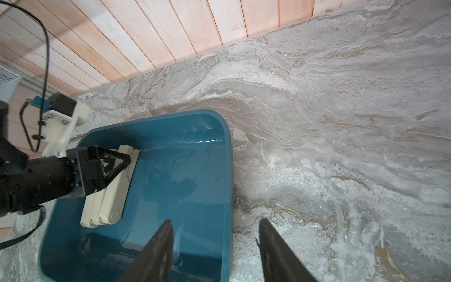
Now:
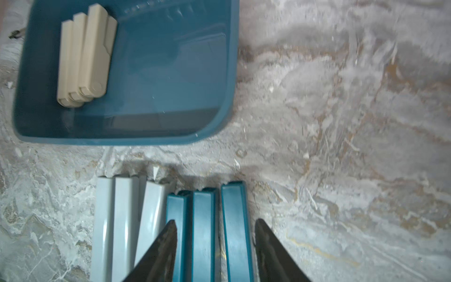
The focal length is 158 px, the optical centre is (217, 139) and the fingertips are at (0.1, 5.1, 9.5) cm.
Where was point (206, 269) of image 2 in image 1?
out of view
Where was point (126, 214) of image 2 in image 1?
out of view
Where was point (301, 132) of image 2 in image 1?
out of view
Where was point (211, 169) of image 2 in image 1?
out of view
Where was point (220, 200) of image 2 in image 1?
out of view
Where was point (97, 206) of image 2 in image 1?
out of view
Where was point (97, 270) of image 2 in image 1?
out of view
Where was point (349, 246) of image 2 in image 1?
out of view
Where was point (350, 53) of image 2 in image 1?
[339, 226]
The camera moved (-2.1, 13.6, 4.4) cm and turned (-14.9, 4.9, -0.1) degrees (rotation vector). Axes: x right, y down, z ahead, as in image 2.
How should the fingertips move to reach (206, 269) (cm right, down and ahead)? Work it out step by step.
Match in image 1: out of view, so can't triangulate
Depth ≈ 17.0 cm
Right of the camera ≈ -1.1 cm
Down from the camera ≈ 13.1 cm
From the fingertips = (right, down, depth) − fingertips = (-1.1, 13.1, 17.0) − (0.1, 5.1, 9.5) = (-1.2, 8.0, 7.5) cm
Between the fingers? no
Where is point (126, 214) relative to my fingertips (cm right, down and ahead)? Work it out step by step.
Match in image 1: out of view, so can't triangulate
Depth ≈ 20.4 cm
Right of the camera ≈ -11.7 cm
Down from the camera ≈ 9.1 cm
From the fingertips = (right, down, depth) − fingertips = (-11.7, 9.1, 20.4) − (0.1, 5.1, 9.5) = (-11.8, 4.0, 10.9) cm
Between the fingers? no
